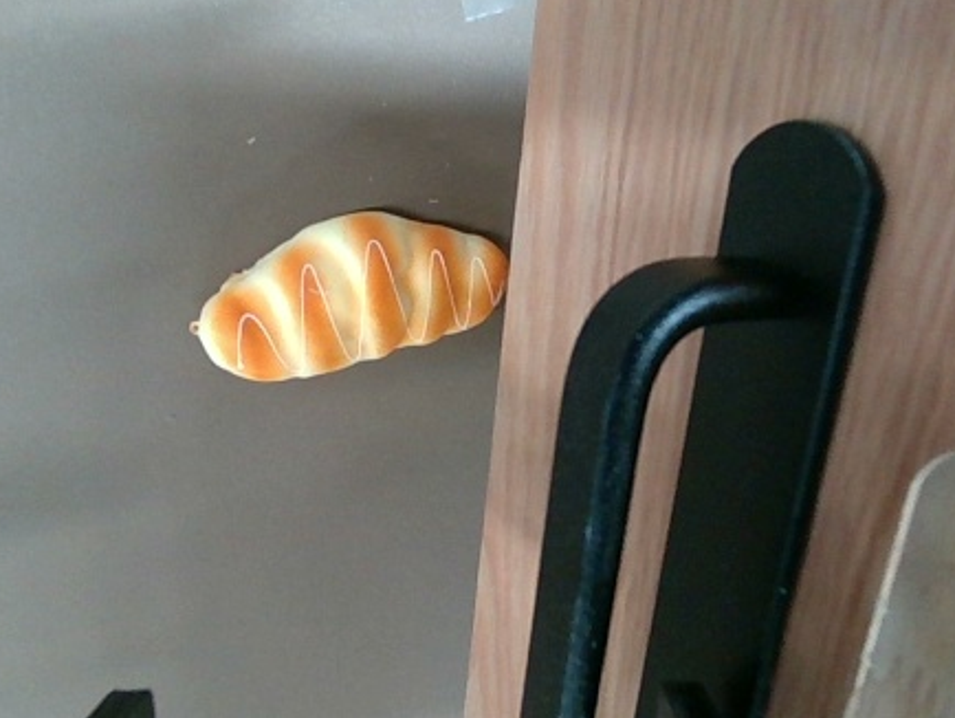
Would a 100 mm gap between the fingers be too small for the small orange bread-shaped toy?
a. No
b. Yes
a
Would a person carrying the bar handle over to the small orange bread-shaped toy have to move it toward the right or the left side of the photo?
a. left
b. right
a
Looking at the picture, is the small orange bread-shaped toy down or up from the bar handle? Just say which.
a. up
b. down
a
